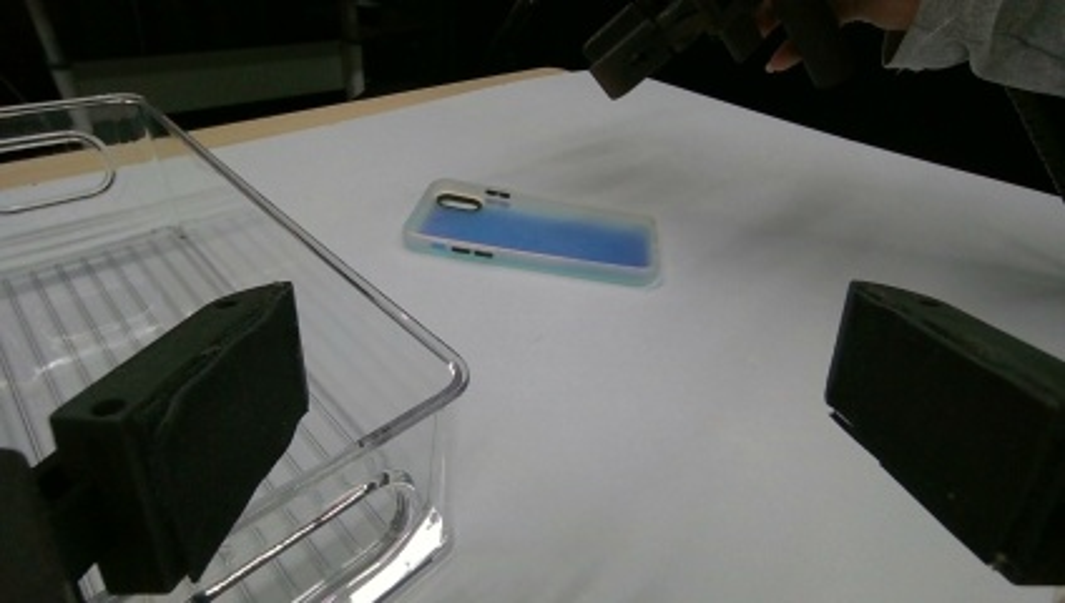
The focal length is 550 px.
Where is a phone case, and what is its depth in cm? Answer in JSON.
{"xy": [536, 232], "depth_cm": 33.7}
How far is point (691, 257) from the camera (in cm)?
33.5
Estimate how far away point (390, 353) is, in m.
0.16
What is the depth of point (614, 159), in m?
0.45
